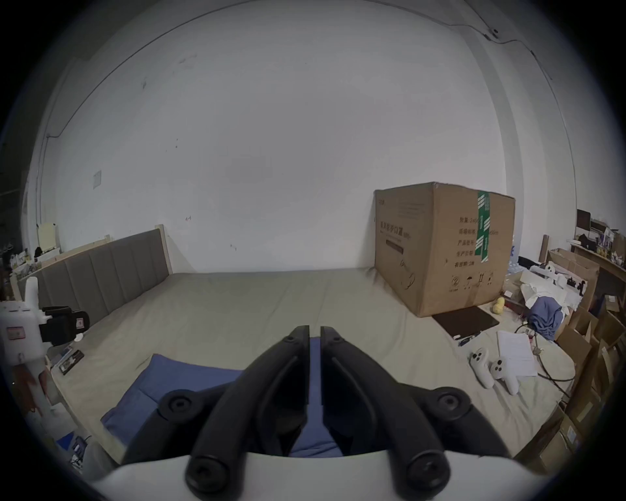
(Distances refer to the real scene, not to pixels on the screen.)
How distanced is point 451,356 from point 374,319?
305mm

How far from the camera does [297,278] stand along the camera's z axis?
3.398 ft

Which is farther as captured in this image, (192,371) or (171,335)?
(171,335)

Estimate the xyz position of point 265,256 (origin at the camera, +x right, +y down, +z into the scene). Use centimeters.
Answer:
(-30.6, 3.6, 116.9)

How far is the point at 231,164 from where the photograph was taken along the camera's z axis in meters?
1.016

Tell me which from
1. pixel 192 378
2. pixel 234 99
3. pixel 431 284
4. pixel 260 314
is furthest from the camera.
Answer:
pixel 234 99

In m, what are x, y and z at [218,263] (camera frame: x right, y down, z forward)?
(-0.651, 0.088, 1.178)

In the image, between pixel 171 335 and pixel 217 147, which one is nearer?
pixel 171 335

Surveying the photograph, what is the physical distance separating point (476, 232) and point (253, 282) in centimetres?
107.8

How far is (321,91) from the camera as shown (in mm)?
889

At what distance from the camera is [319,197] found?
3.541 ft

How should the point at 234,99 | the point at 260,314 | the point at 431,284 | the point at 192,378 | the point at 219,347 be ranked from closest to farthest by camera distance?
the point at 192,378 → the point at 219,347 → the point at 431,284 → the point at 260,314 → the point at 234,99

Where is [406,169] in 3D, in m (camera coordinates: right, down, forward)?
(0.594, -0.519, 1.011)

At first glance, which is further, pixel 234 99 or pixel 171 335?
pixel 234 99

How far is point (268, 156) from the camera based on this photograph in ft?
3.314

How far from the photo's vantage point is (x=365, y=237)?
45.01 inches

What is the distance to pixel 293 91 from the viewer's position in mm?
890

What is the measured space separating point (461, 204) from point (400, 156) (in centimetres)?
66.5

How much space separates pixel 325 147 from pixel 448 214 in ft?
2.597

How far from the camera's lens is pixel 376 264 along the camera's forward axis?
1.147m

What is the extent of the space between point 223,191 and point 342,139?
0.809 m

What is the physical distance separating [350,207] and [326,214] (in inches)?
6.08

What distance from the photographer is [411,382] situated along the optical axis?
0.339 m
